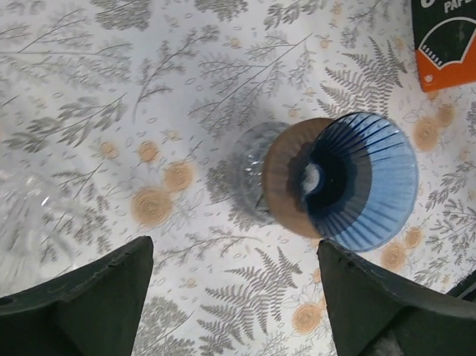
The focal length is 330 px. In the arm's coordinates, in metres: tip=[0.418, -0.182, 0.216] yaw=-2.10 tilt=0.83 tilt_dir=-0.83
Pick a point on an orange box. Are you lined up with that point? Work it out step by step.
Orange box: pixel (458, 42)
Going straight down, the gripper lands at: (174, 205)
Offset right in the picture: about 0.304 m
Offset up in the picture: about 0.185 m
Picture right, in the arm's axes = (cos(yaw), sin(yaw)) = (cos(-2.10), sin(-2.10)) = (-0.505, -0.863)
Picture up, in the arm's axes = (-sin(yaw), cos(yaw)) = (0.863, -0.505)
Move = offset right * picture right + offset up * picture up = 0.304 * (-0.505, -0.863) + 0.185 * (0.863, -0.505) = (0.006, -0.356) m
Target = tip + move = (0.418, -0.182) + (0.006, -0.356) = (0.424, -0.538) m
Length of the move = sqrt(0.006^2 + (-0.356)^2) = 0.356 m
Lined up (within 0.02 m)? 0.356 >= 0.02, so no
